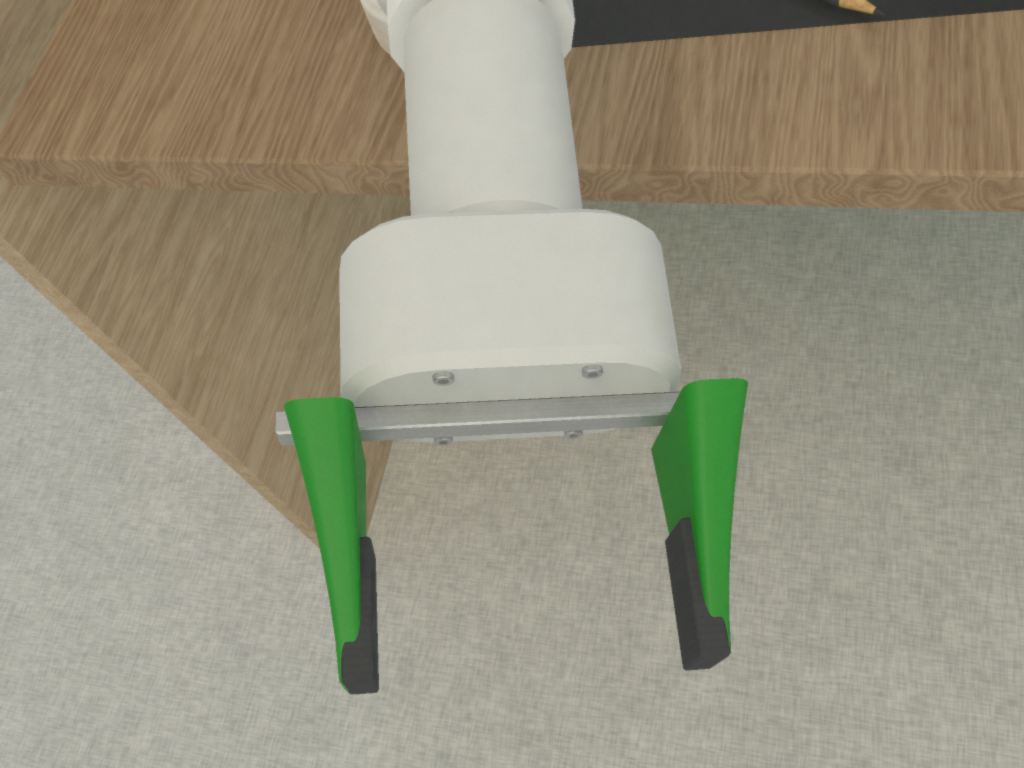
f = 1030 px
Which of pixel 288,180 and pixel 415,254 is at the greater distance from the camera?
Pixel 288,180

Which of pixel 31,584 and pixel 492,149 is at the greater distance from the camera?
Pixel 31,584

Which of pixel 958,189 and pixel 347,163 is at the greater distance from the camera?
Pixel 347,163

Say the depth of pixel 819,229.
1.385 m

